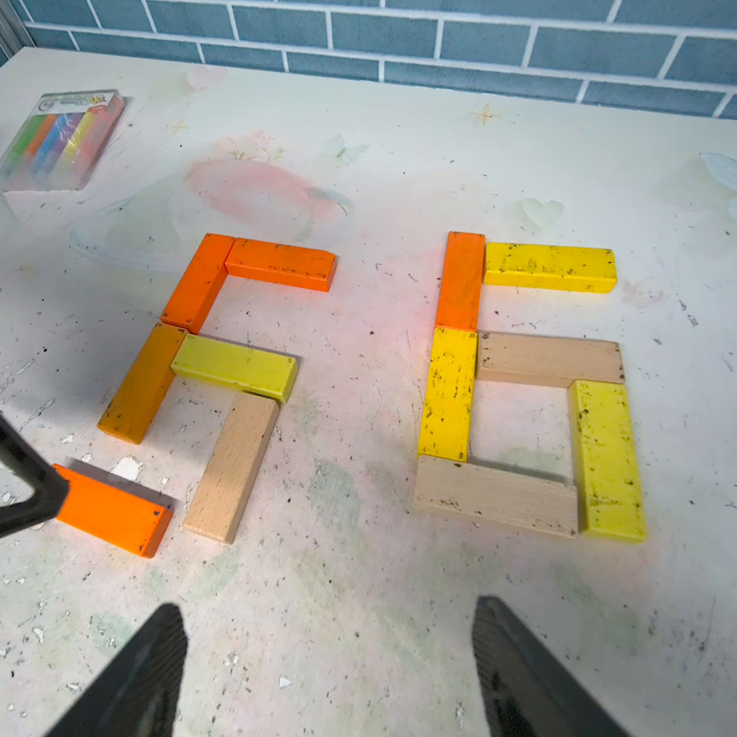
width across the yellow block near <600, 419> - 3.5 cm
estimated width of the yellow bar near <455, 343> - 2.9 cm
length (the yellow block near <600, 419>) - 9.0 cm
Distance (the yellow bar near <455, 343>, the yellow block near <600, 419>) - 9.7 cm
